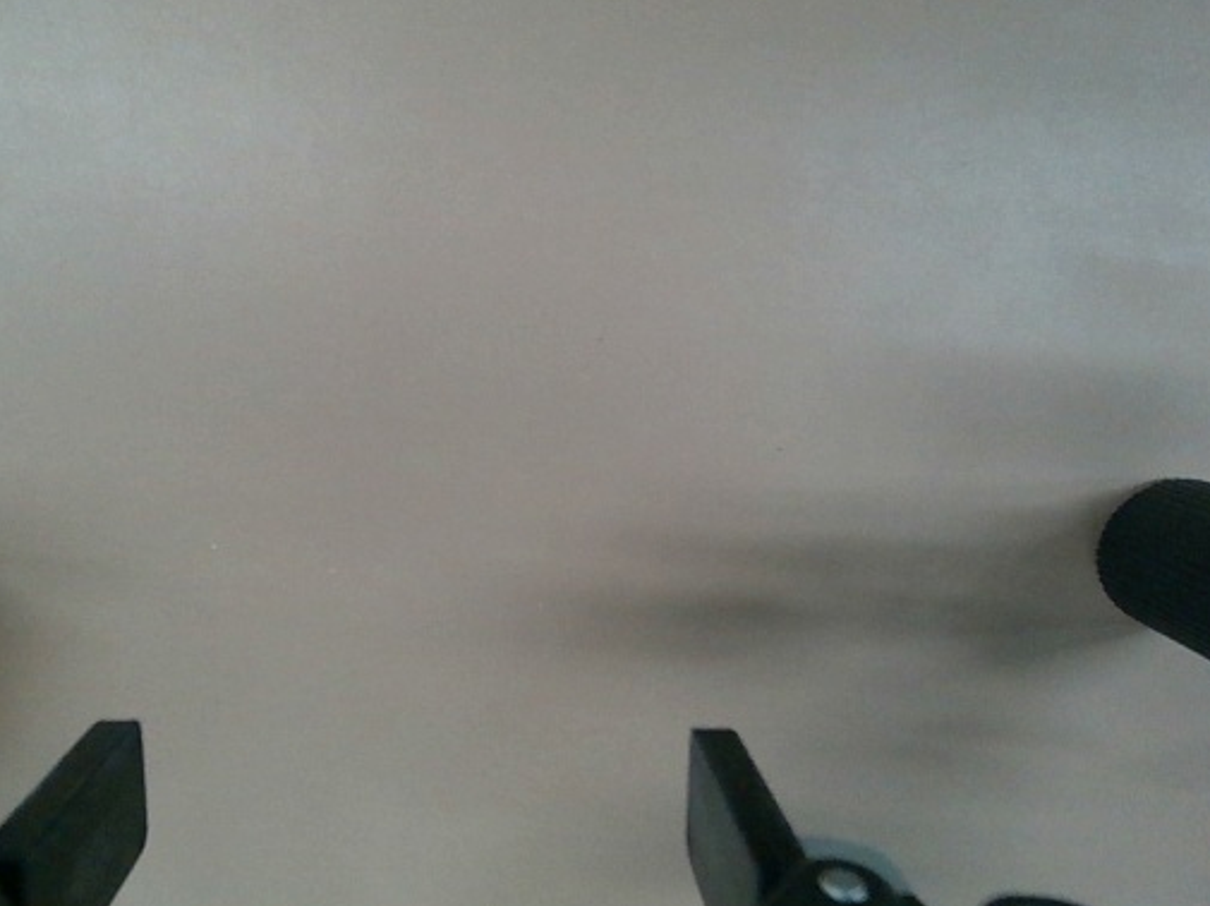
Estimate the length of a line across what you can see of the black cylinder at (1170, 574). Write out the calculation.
Physical size ≈ 9.7 cm
Endpoints: (1170, 480), (1170, 638)
Size in pixels = 638 - 480 = 158 px
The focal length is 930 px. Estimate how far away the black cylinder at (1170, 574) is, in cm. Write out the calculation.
Depth = focal length · physical size / size in pixels = 930 · 9.7 / 158 = 57.1 cm
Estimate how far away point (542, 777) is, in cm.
61.0
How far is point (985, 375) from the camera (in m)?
0.568
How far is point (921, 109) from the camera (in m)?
0.543
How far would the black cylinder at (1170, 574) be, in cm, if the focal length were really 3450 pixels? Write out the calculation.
Depth = focal length · physical size / size in pixels = 3450 · 9.7 / 158 = 211.8 cm
